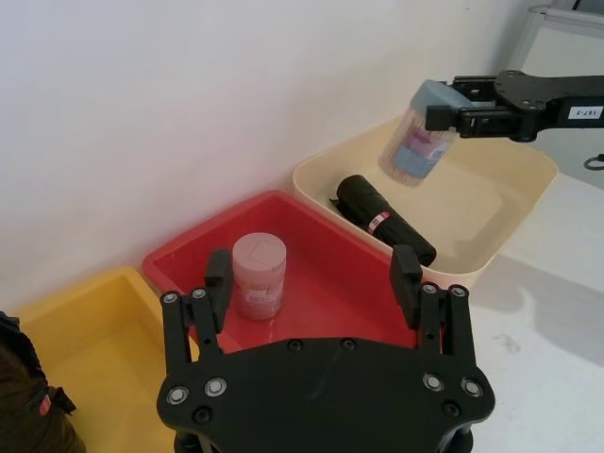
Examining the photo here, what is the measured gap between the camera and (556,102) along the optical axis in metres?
0.258

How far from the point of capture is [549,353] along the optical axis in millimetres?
396

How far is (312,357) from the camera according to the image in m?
0.110

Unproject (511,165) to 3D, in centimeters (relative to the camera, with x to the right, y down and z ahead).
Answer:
(33.2, -9.8, 58.4)

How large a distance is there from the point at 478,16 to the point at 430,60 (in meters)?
0.145

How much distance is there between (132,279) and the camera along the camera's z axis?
32.7 centimetres

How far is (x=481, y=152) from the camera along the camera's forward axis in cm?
61.3

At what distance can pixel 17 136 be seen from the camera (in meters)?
0.236

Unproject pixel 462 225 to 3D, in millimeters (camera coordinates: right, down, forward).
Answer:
(243, -4, 556)

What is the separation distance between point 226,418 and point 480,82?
0.311 meters

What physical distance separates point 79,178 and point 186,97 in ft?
0.358

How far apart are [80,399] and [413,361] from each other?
30.5cm

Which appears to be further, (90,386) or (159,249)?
(159,249)

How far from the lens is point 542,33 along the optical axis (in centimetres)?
76.8

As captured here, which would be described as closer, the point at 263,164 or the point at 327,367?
the point at 327,367

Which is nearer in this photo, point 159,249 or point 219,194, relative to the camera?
point 159,249

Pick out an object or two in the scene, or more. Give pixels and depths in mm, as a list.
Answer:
- garbage bag [388,222]: 461 mm
- pink-labelled jar [260,274]: 334 mm

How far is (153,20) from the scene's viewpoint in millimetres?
267
